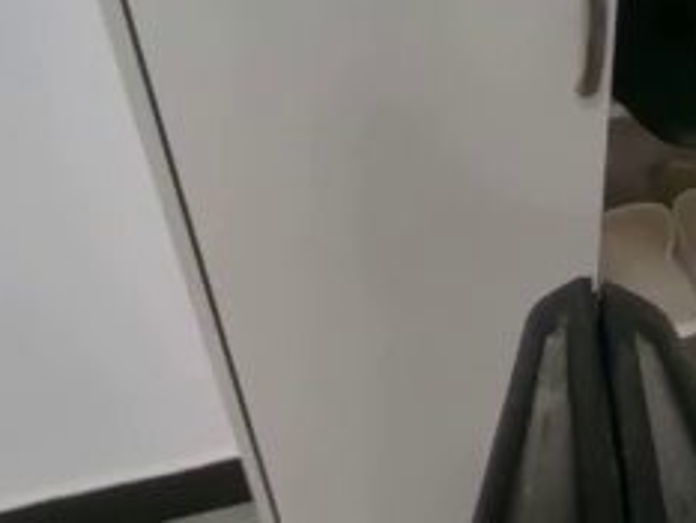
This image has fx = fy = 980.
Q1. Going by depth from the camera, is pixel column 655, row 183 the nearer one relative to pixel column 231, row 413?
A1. No.

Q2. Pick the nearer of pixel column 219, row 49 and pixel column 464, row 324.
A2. pixel column 219, row 49

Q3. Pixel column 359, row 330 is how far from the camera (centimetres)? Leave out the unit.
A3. 54.0

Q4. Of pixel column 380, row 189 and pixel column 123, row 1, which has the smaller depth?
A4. pixel column 123, row 1

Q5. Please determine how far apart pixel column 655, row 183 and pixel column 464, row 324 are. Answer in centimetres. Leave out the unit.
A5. 30.3

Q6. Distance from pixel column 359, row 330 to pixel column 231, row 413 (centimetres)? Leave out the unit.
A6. 8.7

